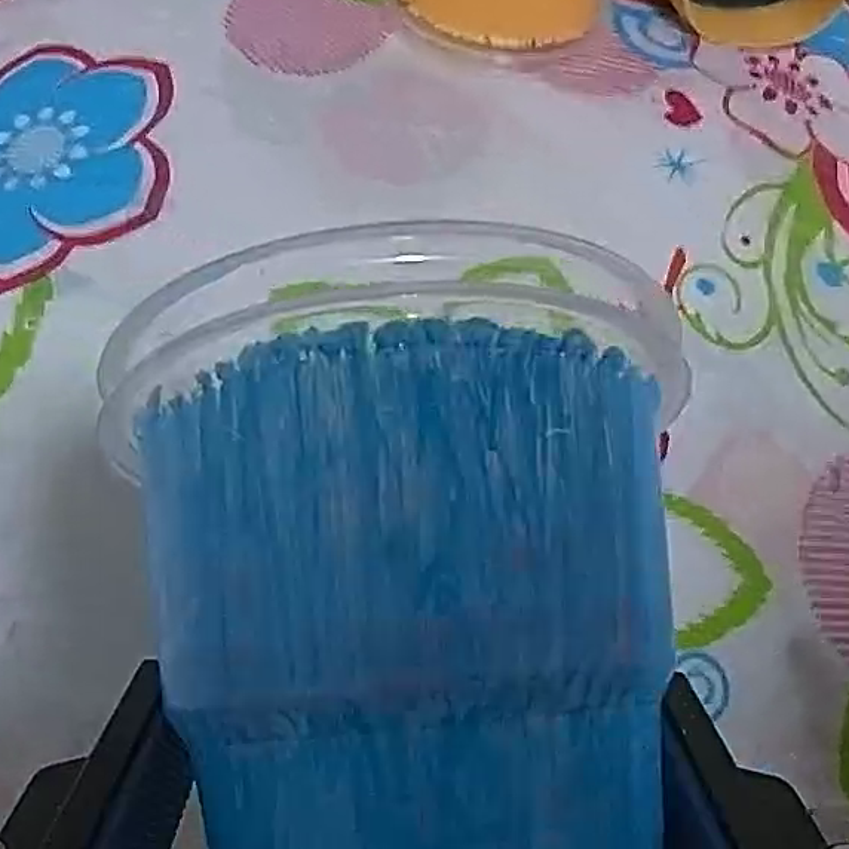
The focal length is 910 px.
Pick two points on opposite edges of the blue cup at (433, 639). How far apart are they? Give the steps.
Real size ≈ 5.5 cm
Endpoints: (159, 639), (673, 639)
Size in pixels = 673 - 159 = 514 px
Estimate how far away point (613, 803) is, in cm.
8.6
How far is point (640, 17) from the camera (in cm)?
28.6
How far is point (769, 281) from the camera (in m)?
0.236
